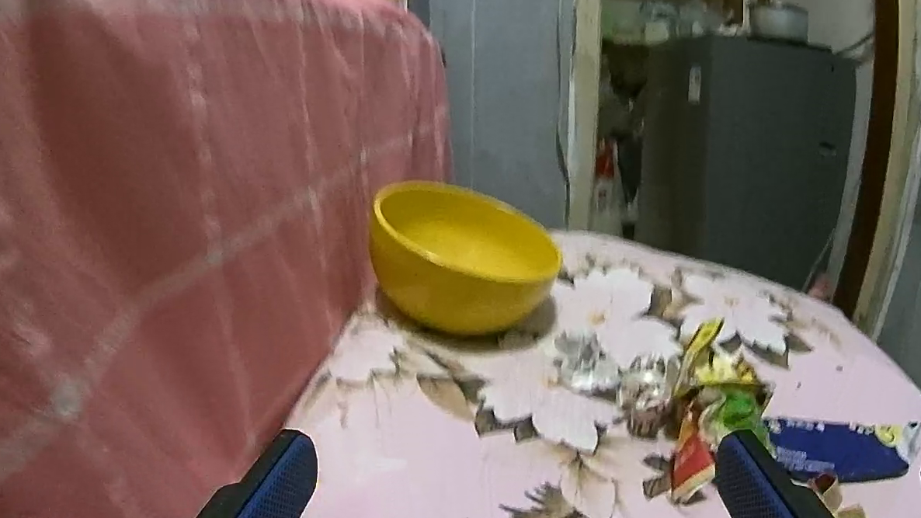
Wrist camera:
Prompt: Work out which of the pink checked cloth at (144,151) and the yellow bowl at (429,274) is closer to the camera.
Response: pink checked cloth

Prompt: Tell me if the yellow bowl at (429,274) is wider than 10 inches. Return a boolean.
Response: false

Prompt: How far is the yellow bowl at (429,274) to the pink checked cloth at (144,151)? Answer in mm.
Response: 178

